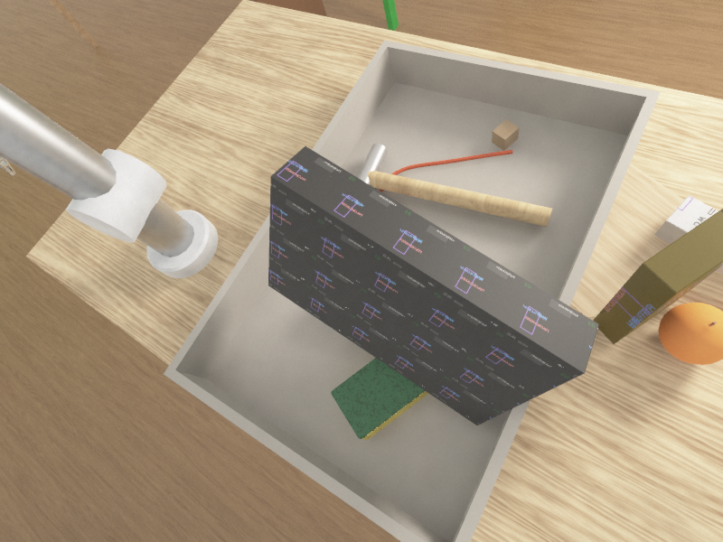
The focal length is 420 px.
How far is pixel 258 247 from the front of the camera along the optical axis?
1.936 feet

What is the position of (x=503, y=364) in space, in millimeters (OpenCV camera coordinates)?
(123, 81, 366)

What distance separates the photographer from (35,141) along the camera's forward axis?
1.499 feet

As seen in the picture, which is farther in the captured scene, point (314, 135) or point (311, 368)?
point (314, 135)

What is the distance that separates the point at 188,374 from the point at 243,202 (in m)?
0.300

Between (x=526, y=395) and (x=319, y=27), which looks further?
(x=319, y=27)

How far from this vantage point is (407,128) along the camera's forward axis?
69.5 centimetres

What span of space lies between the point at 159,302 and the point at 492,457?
0.540 meters

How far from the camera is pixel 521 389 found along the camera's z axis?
1.242 feet

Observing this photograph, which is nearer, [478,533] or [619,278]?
[478,533]

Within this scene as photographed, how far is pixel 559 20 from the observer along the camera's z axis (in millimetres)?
1919

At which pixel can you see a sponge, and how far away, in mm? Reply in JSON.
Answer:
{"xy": [375, 397], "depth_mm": 499}

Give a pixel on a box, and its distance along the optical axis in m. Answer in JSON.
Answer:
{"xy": [664, 279], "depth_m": 0.350}

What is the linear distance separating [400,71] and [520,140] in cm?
23.4

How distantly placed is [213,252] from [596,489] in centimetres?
60.1

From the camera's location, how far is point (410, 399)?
1.604 feet

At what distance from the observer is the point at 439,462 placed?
1.610ft

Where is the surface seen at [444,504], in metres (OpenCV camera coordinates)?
(0.092, 0.261, 0.473)

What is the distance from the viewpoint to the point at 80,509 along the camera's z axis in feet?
5.077

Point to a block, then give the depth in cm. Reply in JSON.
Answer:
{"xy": [505, 135], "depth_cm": 61.6}

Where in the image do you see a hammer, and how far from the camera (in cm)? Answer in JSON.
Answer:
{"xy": [447, 192], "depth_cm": 59.6}
